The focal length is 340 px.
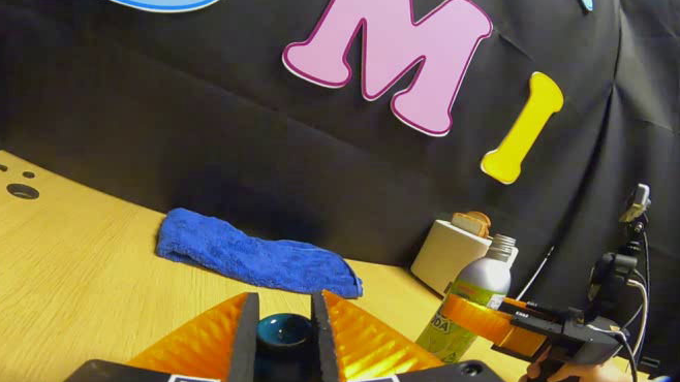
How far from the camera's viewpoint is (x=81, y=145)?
425mm

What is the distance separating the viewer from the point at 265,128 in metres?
0.51

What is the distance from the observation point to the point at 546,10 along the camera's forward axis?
22.93 inches

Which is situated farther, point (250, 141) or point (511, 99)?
point (511, 99)

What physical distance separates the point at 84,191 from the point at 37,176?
0.10 metres

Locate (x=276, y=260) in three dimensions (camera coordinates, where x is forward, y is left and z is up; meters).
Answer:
(0.522, 0.100, -0.131)

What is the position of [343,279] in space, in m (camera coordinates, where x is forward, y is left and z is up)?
(0.530, -0.010, -0.166)

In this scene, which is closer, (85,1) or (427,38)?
(85,1)

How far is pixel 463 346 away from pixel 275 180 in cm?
41.6

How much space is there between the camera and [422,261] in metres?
0.75

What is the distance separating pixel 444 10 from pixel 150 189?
2.145 ft

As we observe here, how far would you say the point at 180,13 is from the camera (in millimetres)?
379

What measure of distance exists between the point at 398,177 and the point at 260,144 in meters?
0.27

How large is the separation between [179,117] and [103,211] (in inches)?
8.72

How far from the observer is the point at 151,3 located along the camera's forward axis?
346 millimetres

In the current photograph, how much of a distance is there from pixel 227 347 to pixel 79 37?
54.0 centimetres

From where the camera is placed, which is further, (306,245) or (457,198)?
(457,198)

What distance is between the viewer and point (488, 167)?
2.277ft

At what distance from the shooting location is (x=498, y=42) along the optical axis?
1.896 ft

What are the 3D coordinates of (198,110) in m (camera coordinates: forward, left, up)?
(0.463, 0.217, 0.138)

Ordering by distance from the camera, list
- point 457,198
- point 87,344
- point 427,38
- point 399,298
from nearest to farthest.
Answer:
1. point 87,344
2. point 427,38
3. point 399,298
4. point 457,198

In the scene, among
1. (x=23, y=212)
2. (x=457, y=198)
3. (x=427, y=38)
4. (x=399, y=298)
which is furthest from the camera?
(x=457, y=198)

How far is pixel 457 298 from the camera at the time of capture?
30.4 cm
